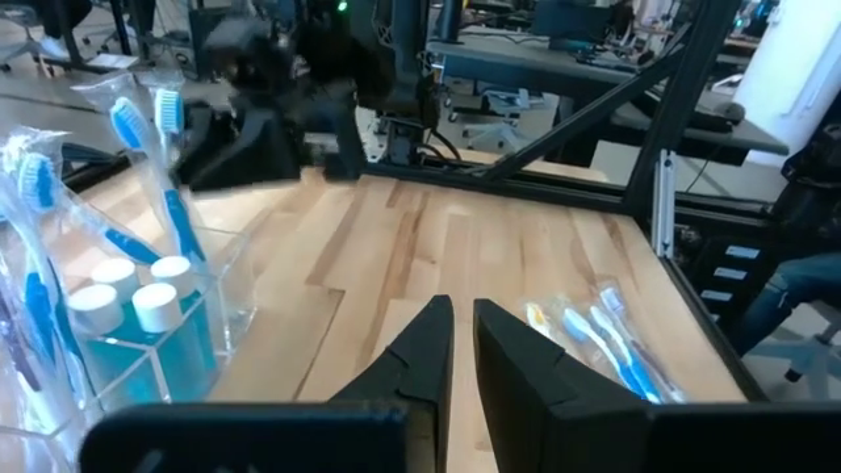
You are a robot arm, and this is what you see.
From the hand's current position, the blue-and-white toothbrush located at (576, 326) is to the right.
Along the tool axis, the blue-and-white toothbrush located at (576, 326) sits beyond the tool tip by twenty-five centimetres.
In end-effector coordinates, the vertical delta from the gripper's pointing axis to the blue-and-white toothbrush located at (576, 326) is sixteen centimetres down.
